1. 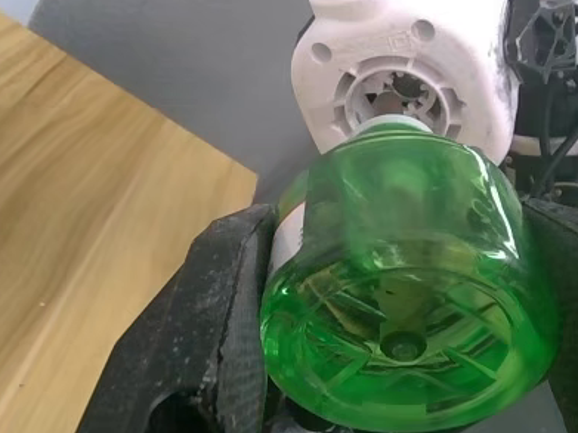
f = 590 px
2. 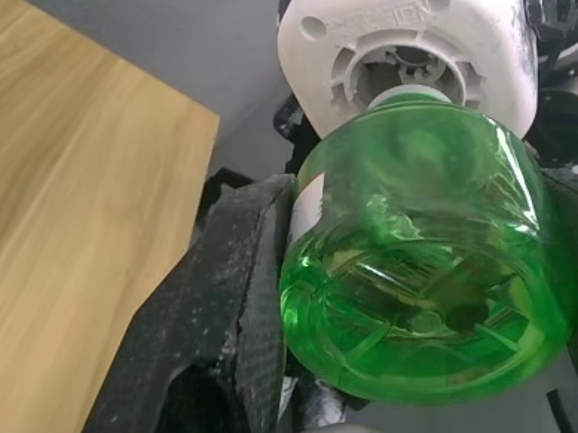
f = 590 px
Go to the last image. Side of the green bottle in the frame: right.
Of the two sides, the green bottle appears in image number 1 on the right.
